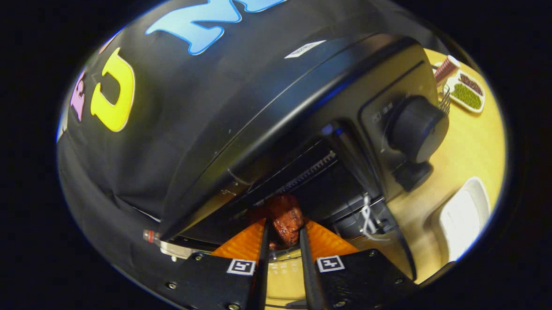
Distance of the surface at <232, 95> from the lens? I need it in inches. 12.5 inches
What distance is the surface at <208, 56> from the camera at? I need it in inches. 9.6 inches
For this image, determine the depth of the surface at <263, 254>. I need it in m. 0.074 metres
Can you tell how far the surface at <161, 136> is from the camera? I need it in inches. 13.7 inches
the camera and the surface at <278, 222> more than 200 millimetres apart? Nope
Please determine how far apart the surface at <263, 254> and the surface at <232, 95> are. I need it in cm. 34.8 centimetres
